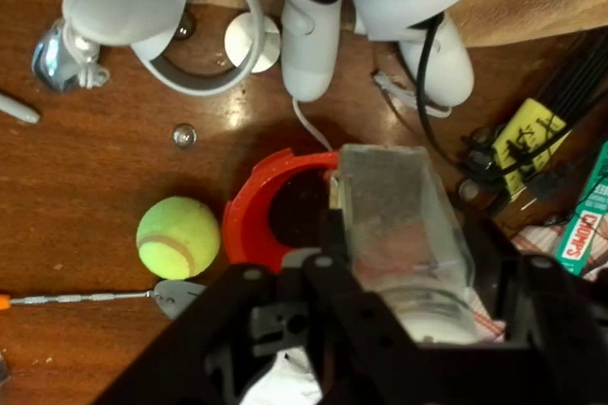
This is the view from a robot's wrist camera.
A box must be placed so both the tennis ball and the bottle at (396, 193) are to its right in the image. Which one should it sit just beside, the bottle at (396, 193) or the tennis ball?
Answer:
The tennis ball
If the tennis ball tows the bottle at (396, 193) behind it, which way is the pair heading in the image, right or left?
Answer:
Left
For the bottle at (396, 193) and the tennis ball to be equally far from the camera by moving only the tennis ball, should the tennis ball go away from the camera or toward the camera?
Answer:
Toward the camera
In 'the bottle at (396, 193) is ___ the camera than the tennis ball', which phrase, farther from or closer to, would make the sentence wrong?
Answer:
Farther from
